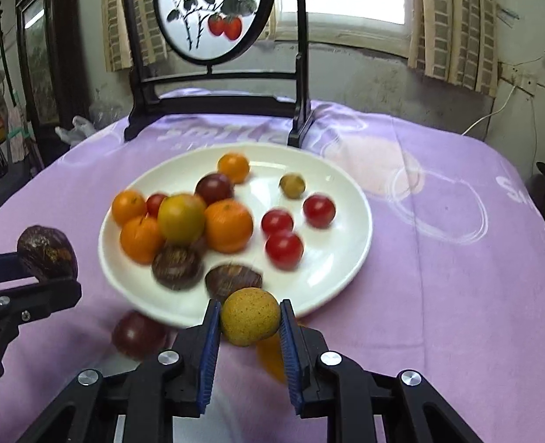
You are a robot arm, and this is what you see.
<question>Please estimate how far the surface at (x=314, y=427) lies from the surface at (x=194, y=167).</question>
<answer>Measured in 3D, the distance from the surface at (x=314, y=427) to the surface at (x=194, y=167) is 30.4 centimeters.</answer>
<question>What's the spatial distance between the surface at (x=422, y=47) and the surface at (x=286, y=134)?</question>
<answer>Taking depth into account, the surface at (x=422, y=47) and the surface at (x=286, y=134) are 66.0 centimeters apart.</answer>
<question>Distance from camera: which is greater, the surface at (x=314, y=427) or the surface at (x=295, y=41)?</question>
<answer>Comparing the surface at (x=314, y=427) with the surface at (x=295, y=41), the object at greater depth is the surface at (x=295, y=41).</answer>
